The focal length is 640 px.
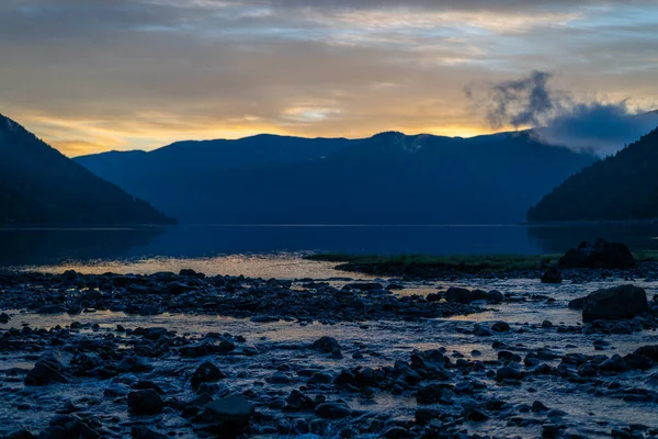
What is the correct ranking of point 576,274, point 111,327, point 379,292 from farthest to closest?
point 576,274
point 379,292
point 111,327

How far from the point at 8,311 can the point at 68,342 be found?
480 inches

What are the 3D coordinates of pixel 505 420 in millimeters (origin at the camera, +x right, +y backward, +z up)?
(3916, -14188, -4477)

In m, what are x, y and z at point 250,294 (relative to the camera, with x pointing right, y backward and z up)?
(-4.96, -40.31, -4.75)

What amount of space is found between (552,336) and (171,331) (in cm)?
1505

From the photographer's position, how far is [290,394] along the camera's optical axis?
53.3 feet

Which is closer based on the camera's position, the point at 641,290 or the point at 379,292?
the point at 641,290

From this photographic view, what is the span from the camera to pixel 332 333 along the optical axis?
26250 millimetres

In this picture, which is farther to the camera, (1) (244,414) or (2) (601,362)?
(2) (601,362)

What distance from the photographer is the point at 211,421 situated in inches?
553

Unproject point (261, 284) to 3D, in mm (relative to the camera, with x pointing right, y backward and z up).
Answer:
(-5050, -47750, -4886)

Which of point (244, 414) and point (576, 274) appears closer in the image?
point (244, 414)

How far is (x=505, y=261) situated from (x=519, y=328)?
131 feet

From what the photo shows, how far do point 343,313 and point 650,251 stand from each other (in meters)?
59.5

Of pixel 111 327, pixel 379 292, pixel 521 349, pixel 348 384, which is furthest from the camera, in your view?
pixel 379 292

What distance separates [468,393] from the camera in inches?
642

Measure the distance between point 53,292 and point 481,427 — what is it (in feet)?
115

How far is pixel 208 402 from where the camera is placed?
1543cm

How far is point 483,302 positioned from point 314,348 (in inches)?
652

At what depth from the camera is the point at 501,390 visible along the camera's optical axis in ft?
54.4

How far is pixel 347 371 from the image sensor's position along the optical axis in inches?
690

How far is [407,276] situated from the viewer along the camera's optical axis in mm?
57094

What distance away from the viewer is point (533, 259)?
68250 millimetres
